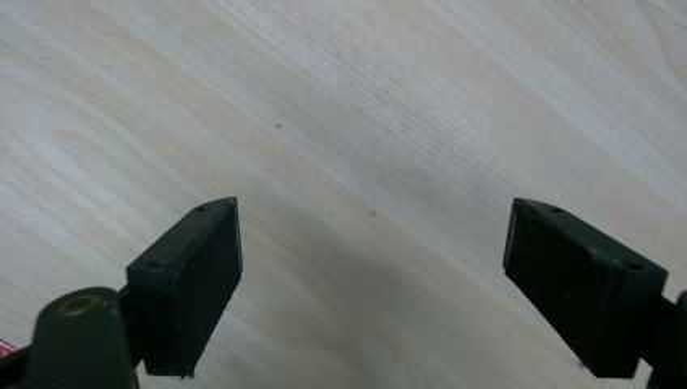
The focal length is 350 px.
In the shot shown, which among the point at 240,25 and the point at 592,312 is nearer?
the point at 592,312

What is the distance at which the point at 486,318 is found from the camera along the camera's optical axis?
14.1 centimetres

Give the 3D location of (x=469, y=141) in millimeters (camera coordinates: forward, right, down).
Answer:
(143, 51, -21)

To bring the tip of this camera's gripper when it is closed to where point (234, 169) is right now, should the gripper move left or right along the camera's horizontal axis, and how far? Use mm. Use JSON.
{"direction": "left", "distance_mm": 49}

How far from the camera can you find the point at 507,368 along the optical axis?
141mm

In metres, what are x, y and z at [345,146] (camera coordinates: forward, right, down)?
(0.135, 0.001, -0.018)

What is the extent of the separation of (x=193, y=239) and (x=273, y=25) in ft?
0.316

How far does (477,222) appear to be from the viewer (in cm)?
14.2

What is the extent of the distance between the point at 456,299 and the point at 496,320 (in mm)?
20

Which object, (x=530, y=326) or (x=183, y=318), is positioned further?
(x=530, y=326)

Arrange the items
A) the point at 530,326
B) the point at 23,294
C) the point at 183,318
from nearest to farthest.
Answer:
the point at 183,318 < the point at 23,294 < the point at 530,326

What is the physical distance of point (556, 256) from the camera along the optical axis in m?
0.079

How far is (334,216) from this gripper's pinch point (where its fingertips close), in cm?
2.5

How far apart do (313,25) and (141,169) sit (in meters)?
0.083

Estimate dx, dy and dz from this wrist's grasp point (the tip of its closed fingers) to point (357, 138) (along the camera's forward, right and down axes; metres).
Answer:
(0.024, -0.003, -0.028)

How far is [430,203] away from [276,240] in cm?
6.1

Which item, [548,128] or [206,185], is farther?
[548,128]

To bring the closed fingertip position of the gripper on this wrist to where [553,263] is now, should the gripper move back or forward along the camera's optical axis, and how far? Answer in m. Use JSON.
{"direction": "back", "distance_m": 0.032}

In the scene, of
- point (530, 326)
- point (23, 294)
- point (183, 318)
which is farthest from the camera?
point (530, 326)

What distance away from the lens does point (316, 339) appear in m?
0.131

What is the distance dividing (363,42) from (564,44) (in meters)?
0.088

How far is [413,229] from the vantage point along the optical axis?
0.138 metres

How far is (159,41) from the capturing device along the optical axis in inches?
5.00

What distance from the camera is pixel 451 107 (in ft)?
0.466

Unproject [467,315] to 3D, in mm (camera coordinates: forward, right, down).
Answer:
(140, 50, 48)

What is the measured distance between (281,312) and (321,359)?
0.077ft

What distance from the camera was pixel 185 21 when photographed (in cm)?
12.9
